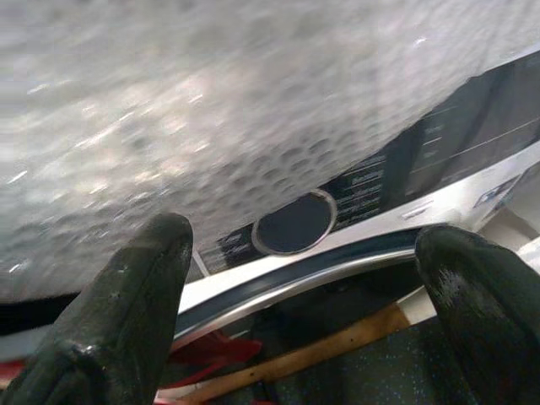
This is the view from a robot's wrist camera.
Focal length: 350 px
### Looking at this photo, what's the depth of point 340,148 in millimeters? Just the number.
137

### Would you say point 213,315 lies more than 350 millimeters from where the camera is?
no

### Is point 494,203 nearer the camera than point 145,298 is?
no

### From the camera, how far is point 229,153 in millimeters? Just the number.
104

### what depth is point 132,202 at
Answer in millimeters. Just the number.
106

